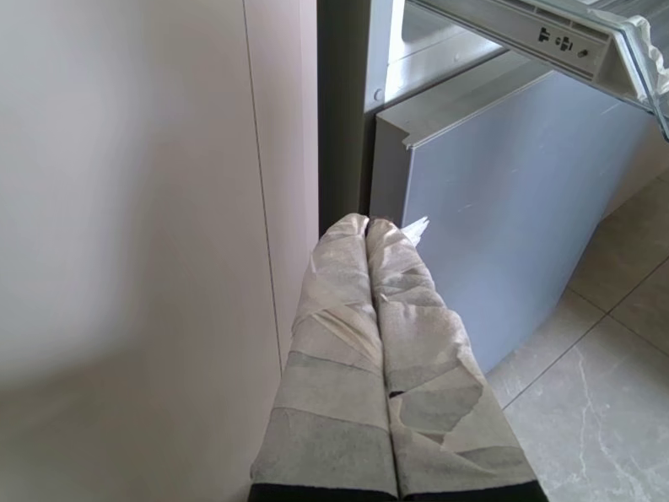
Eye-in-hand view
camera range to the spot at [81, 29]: 33cm
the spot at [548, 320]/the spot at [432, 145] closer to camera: The spot at [432, 145]
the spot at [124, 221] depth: 43cm
